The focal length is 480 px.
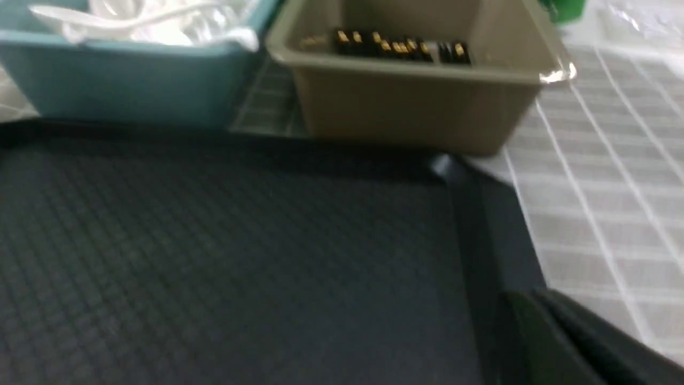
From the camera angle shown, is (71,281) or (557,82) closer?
(71,281)

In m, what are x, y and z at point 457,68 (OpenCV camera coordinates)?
(0.076, -0.095, 0.348)

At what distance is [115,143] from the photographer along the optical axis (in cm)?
40.5

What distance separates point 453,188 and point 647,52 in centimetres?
42.5

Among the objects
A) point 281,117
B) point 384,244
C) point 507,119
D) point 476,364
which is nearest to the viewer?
point 476,364

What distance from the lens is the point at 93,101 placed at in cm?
39.9

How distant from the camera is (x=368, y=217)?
348mm

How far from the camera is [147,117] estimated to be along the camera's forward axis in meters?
0.410

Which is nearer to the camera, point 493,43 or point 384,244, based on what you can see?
point 384,244

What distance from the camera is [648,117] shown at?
0.484 m

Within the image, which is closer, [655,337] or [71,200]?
[655,337]

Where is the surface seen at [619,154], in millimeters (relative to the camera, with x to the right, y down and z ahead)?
(236, -42, 430)

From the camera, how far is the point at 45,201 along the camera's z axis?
13.68 inches

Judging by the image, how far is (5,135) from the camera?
396 millimetres

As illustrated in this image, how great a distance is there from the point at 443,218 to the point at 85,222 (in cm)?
24.8

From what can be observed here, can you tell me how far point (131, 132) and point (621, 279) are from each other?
384 millimetres

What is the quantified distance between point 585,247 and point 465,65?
285 millimetres

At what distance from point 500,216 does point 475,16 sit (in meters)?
0.357

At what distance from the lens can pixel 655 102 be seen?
0.511m

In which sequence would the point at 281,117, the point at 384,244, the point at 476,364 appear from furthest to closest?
the point at 281,117
the point at 384,244
the point at 476,364

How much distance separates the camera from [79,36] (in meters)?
0.348

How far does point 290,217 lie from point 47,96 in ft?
0.772

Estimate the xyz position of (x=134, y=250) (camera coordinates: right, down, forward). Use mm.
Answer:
(-140, 32, 313)
